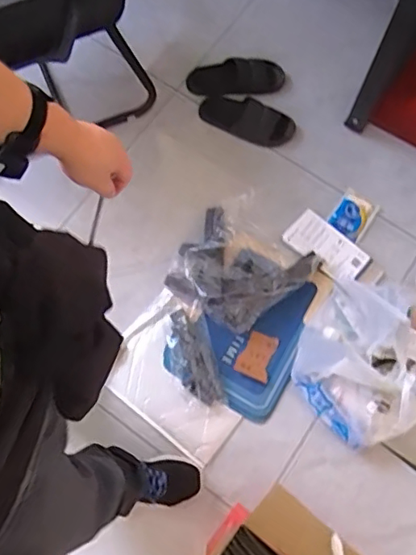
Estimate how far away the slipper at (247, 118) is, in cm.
150.6
